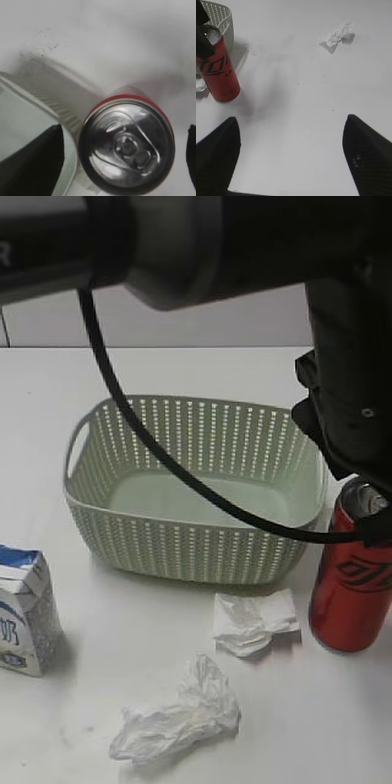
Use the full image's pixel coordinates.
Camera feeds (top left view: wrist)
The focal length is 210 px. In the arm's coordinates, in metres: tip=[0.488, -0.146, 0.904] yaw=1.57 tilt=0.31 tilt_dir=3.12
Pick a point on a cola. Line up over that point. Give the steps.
Cola: at (126, 152)
Spot straight below the gripper: (124, 142)
Offset right in the image ≈ 0.000 m
Offset up in the image ≈ -0.001 m
Image right, in the arm's axes = (cos(yaw), sin(yaw)) = (cos(1.57), sin(1.57)) = (0.001, 1.000)
Image up, in the arm's axes = (-sin(yaw), cos(yaw)) = (-1.000, 0.001)
Move = offset right × image right + offset up × image up = 0.000 × (0.001, 1.000) + (-0.001) × (-1.000, 0.001) = (0.001, 0.000) m
Goal = tip + move = (0.488, -0.146) + (0.001, 0.000) = (0.489, -0.146) m
Distance to move = √(0.001² + 0.000²) = 0.001 m
Already lined up (within 0.02 m)? 0.001 < 0.02, so yes
